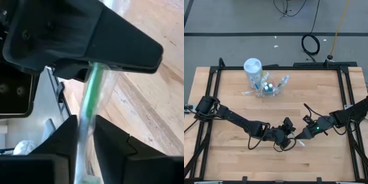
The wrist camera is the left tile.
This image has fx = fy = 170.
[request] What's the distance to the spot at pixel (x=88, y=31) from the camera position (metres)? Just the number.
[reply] 0.089
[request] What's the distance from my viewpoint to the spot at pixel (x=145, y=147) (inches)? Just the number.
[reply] 2.7
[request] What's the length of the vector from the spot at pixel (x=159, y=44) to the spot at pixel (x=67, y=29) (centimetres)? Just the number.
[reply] 4.9
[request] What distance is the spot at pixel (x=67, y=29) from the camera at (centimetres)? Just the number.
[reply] 9.3
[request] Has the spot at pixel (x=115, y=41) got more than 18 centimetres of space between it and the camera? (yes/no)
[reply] No.
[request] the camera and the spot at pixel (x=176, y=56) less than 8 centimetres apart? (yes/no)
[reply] No.
